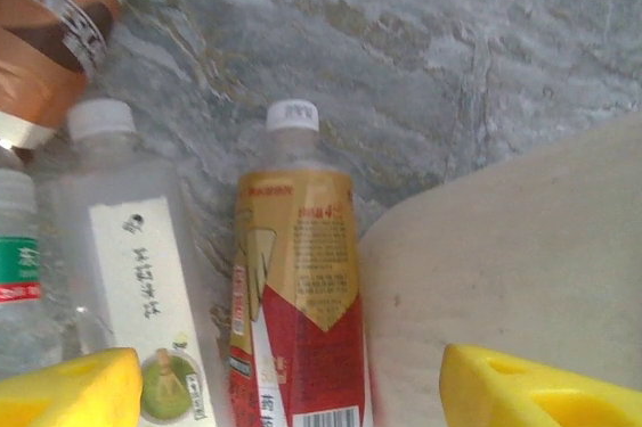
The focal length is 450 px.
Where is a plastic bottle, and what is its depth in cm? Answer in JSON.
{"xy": [121, 214], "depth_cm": 19.3}
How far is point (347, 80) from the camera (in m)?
0.325
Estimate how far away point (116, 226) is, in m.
0.191
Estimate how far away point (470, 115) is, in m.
0.367
